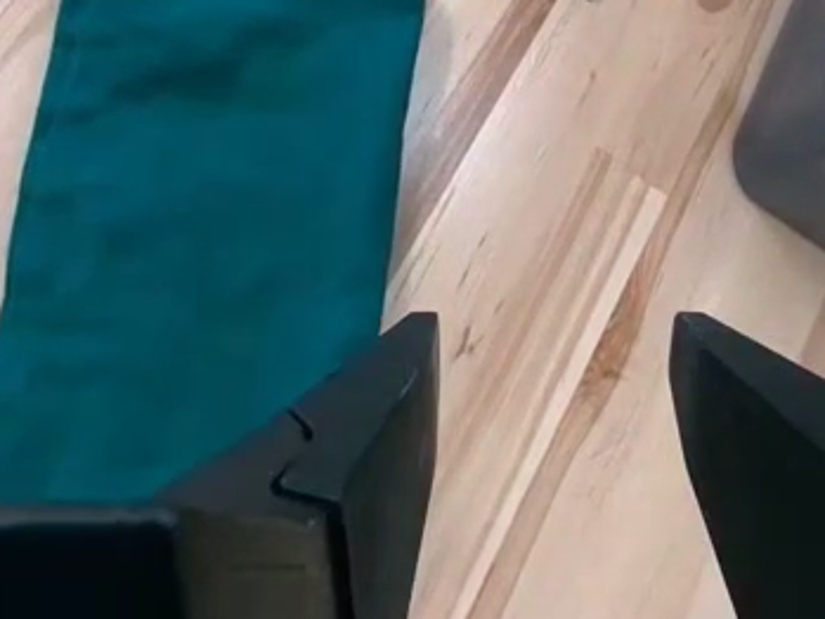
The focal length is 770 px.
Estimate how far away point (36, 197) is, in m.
0.25
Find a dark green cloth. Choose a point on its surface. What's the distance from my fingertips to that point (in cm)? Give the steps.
Where the fingertips would meet: at (569, 354), depth ≈ 11.0 cm
Dark green cloth: at (202, 235), depth ≈ 26.4 cm
Ahead = object depth − fingertip depth = 26.4 − 11.0 = 15.4 cm
Right of the fingertips ≈ -11.2 cm
Down from the fingertips ≈ -1.4 cm
Total distance = √(ahead² + right² + down²) = √(15.4² + (-11.2)² + (-1.4)²) = 19.1 cm
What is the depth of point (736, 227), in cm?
35.5
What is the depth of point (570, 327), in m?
0.32
